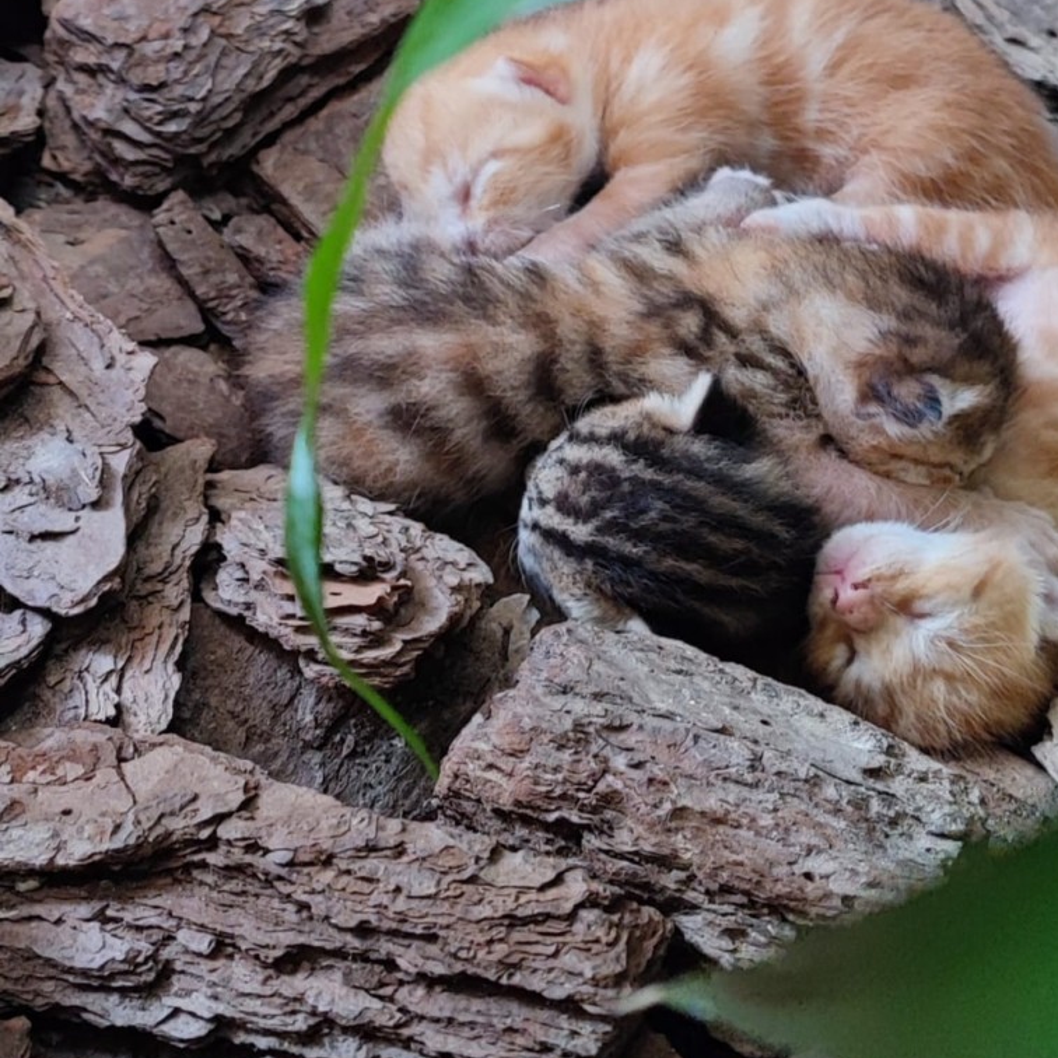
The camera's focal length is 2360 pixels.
The orange kitten at (x=720, y=107) appears at a camera distance of fifty centimetres.
Comparing the surface at (x=417, y=409) and the surface at (x=887, y=150), the more distant object is the surface at (x=887, y=150).
The distance between the lens and the kitten at (x=630, y=335) is forty-two centimetres.
Of the surface at (x=850, y=128) and the surface at (x=184, y=848), the one farther from the camera is the surface at (x=850, y=128).
